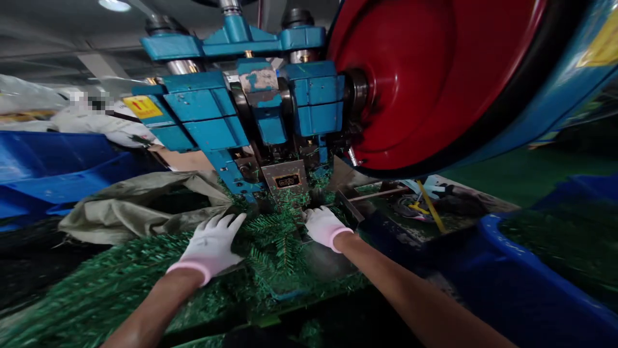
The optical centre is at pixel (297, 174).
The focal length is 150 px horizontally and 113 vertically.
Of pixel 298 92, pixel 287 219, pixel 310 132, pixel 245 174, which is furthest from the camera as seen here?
pixel 287 219

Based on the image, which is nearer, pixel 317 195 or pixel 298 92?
pixel 298 92

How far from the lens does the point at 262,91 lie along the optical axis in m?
0.163

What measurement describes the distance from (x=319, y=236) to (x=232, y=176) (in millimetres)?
263

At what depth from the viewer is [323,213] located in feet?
1.353

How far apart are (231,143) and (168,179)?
82.9cm

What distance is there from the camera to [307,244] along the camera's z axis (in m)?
0.417

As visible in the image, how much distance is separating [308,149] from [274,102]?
0.426 feet

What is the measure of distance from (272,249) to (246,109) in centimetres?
43.5

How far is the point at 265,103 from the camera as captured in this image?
6.72 inches

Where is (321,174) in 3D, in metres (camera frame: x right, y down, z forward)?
(0.050, 0.001, 0.310)

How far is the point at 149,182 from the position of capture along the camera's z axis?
0.751 m

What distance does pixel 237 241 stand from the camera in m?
0.356

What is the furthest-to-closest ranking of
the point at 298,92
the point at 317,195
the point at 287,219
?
the point at 317,195 → the point at 287,219 → the point at 298,92

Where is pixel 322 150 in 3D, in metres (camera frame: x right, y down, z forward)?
(0.050, -0.060, 0.288)

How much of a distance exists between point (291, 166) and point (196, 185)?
671 mm

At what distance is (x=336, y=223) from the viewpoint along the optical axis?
0.372 m

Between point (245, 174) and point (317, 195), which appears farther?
point (317, 195)

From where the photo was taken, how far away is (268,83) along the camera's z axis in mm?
159

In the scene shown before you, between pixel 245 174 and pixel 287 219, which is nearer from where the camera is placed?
pixel 245 174

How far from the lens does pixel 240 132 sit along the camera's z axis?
0.604 ft

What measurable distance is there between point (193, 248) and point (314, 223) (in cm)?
25.9

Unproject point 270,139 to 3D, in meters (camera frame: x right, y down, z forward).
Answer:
(-0.039, -0.067, 0.222)
